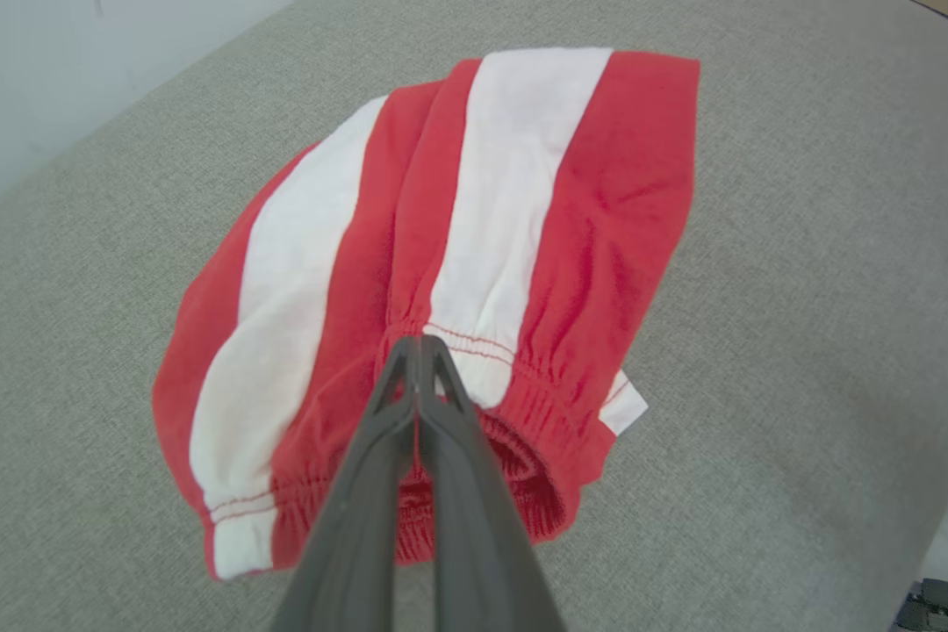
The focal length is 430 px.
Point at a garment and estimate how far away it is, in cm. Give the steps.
Position in the image: (473, 220)
Edge pixels: (173, 337), (660, 279)
Size in pixels = sqrt((660 - 173)^2 + (337 - 279)^2) = 490 px
True size: about 14.1 cm
Distance from the camera = focal length * true size / size in pixels = 430 * 14.1 / 490 = 12.4 cm
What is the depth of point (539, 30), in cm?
25.8
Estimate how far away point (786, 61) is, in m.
0.241
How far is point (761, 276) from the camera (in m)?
0.185
